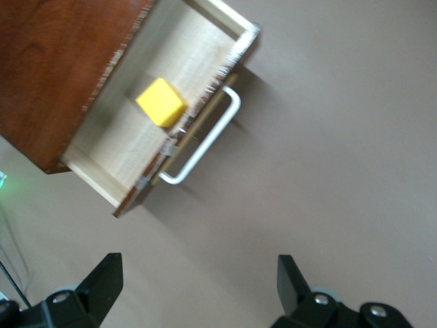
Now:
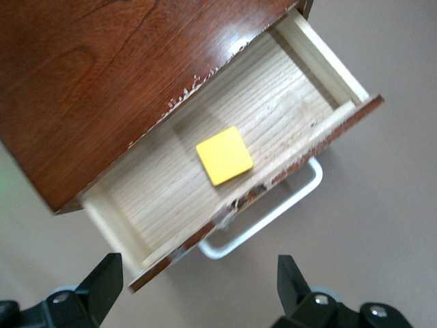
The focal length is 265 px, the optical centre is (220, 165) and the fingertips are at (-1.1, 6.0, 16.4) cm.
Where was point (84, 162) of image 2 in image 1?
[56, 129]
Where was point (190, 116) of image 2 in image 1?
[135, 82]
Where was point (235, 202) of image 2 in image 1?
[175, 135]
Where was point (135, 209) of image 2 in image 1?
[112, 165]
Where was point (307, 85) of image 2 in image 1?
[219, 32]
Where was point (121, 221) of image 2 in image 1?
[104, 175]
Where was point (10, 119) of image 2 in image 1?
out of view
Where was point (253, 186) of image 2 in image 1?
[185, 119]
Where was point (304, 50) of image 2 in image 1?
[205, 5]
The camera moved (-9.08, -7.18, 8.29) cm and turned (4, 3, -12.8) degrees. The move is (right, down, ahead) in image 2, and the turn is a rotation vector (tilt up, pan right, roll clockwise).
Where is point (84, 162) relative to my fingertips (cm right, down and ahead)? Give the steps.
Same point in image 1: (56, 129)
Lens distortion: small
Without the rotation = (56, 129) rotated by (-4, -3, 12.8) degrees = (49, 109)
Shift in y = 109 − 162 = -53 px
Pixels from centre = 109 − 165 = -56 px
Depth = (focal length × move down − pixels from centre × move ahead) ÷ shift = (265 × (-7.18) − (-56) × 8.29) ÷ (-53) = (-1902.7 − (-464.24)) ÷ (-53) = -1438.46 ÷ (-53) = 27.1 cm
Right of the camera = (x − centre x) × depth ÷ focal length = (84 − 220) × 27.1 ÷ 265 = -13.9 cm
Down from the camera = (y − centre y) × depth ÷ focal length = (162 − 165) × 27.1 ÷ 265 = -0.3 cm
Offset = (right, down, depth) − fingertips = (-13.9, -0.3, 27.1) − (-1.1, 6.0, 16.4) = (-12.8, -6.3, 10.7) cm
If I closed now, would that point be between the fingertips? no
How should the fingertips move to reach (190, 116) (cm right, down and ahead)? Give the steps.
Same point in image 1: (135, 82)
Lens distortion: small
Without the rotation = (135, 82) rotated by (-4, -3, 12.8) degrees = (140, 83)
Shift in x = 140 − 190 = -50 px
Pixels from centre = 140 − 220 = -80 px
Depth = (focal length × move right − pixels from centre × move ahead) ÷ shift = (265 × (-9.08) − (-80) × 8.29) ÷ (-50) = (-2406.2 − (-663.2)) ÷ (-50) = -1743 ÷ (-50) = 34.9 cm
Right of the camera = (x − centre x) × depth ÷ focal length = (190 − 220) × 34.9 ÷ 265 = -4.0 cm
Down from the camera = (y − centre y) × depth ÷ focal length = (116 − 165) × 34.9 ÷ 265 = -6.5 cm
Offset = (right, down, depth) − fingertips = (-4.0, -6.5, 34.9) − (-1.1, 6.0, 16.4) = (-2.9, -12.5, 18.5) cm
If I closed now, would that point be between the fingertips? no
